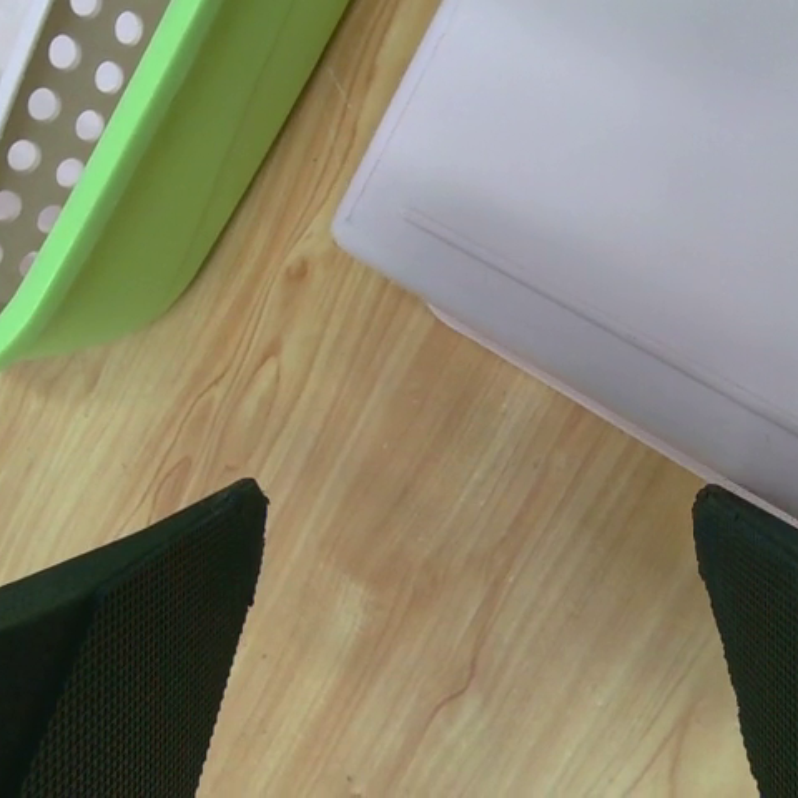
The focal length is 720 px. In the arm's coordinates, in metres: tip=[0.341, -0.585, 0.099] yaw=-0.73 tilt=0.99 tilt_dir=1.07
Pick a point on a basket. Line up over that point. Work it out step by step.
Basket: pixel (39, 182)
Spot straight below the gripper: (556, 486)
Offset right in the picture ≈ -0.126 m
Offset up in the picture ≈ 0.079 m
Picture right, in the arm's axes = (cos(yaw), sin(yaw)) = (cos(-0.73), sin(-0.73)) = (0.745, -0.667)
Picture up, in the arm's axes = (-sin(yaw), cos(yaw)) = (0.667, 0.745)
Move = offset right × picture right + offset up × picture up = -0.126 × (0.745, -0.667) + 0.079 × (0.667, 0.745) = (-0.041, 0.143) m
Target = tip + move = (0.341, -0.585) + (-0.041, 0.143) = (0.300, -0.442) m
Distance to move = √((-0.041)² + 0.143²) = 0.149 m
Lined up already (within 0.02 m)? 0.149 ≥ 0.02, so no
